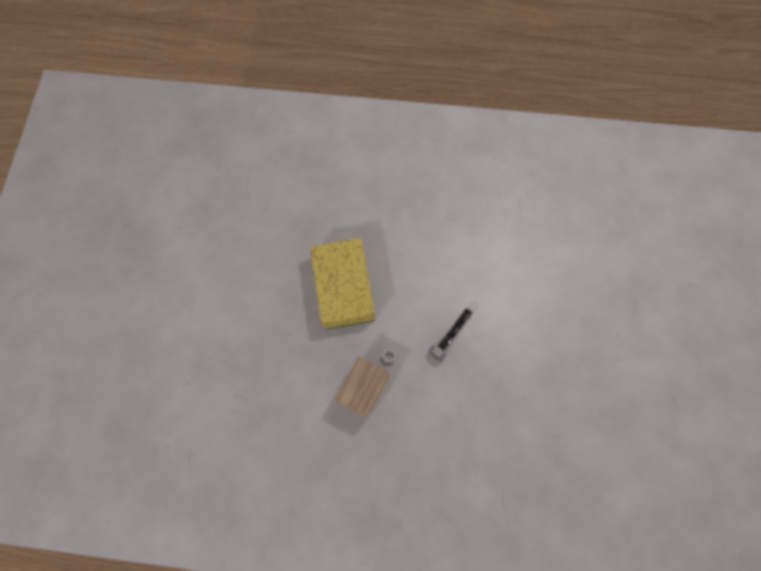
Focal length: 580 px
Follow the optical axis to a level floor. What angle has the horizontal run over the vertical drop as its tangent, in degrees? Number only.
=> 17
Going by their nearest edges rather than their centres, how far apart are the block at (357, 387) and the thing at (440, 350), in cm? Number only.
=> 5.6
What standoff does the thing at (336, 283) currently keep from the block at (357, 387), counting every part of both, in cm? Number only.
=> 4.7
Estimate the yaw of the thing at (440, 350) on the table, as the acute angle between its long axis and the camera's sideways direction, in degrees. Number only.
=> 52
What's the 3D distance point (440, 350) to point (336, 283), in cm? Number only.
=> 14.9
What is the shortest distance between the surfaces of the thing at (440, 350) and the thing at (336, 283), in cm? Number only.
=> 7.7
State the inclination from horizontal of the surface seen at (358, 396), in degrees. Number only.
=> 0
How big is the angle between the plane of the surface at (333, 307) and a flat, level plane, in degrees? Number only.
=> 0
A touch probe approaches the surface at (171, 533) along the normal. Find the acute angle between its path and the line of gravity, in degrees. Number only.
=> 0
